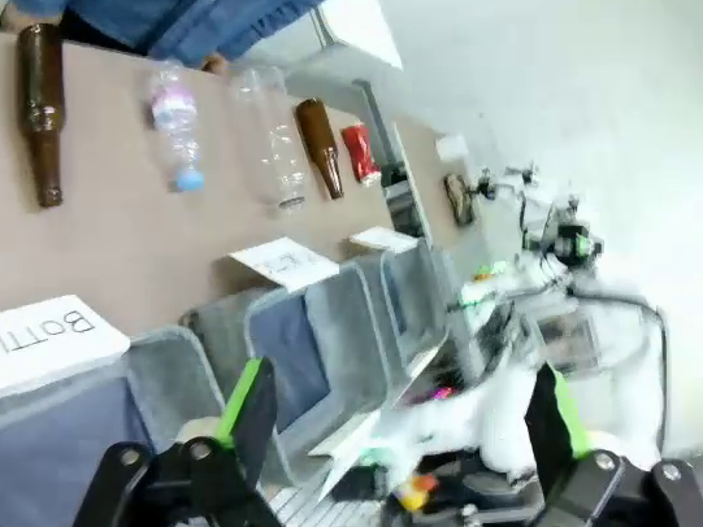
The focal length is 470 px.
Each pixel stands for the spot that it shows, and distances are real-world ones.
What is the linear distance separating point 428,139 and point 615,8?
2.163 meters

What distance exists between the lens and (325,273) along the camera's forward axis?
0.620 metres

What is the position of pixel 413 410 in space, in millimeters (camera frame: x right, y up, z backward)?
(136, -326, -999)

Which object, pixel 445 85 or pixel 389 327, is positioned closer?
pixel 389 327

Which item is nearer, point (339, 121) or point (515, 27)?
point (339, 121)

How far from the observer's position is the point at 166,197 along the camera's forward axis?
1.792 ft

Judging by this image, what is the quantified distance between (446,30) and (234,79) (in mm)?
3256

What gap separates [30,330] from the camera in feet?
1.038

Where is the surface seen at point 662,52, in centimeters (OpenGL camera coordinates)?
(232.6, 159.7, -274.8)

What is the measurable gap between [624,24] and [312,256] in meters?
3.543

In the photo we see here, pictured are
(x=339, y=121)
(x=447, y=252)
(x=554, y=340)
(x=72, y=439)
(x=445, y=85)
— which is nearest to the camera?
(x=72, y=439)

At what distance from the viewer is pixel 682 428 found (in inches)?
119.66

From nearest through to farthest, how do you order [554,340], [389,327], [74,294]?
[74,294], [389,327], [554,340]

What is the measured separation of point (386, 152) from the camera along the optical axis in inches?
141.76

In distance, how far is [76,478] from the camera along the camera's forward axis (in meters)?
0.347

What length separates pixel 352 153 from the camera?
102.0 centimetres

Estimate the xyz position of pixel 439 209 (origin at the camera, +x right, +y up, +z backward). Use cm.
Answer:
(41.0, 25.1, -215.6)

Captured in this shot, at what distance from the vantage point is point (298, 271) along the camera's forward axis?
1.935ft

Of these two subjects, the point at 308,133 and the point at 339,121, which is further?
the point at 339,121

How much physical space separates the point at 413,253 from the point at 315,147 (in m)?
0.330

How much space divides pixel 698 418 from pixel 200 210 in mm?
4076

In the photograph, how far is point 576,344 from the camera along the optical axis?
9.553 feet

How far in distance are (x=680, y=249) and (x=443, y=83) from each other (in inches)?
89.78
